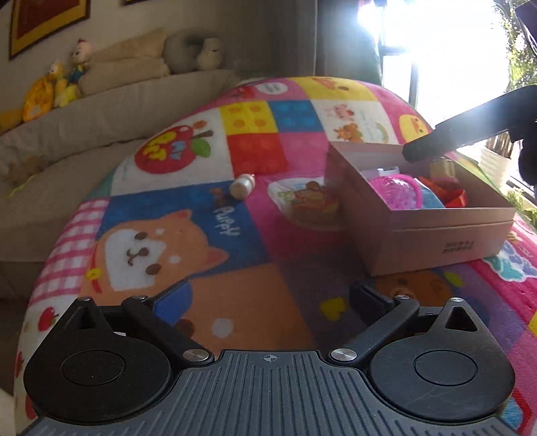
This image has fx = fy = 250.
> How far should the jaws open to grab the small white bottle? In inches, please.
I'd say 1.1 inches.
> Length of the straight line joining the cardboard box located at (x=440, y=231) and the colourful cartoon mat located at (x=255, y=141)? In inches, please.
Looks like 13.2 inches.
> What's the camera depth reading for the small white bottle? In inches, please.
Looks like 12.8 inches.
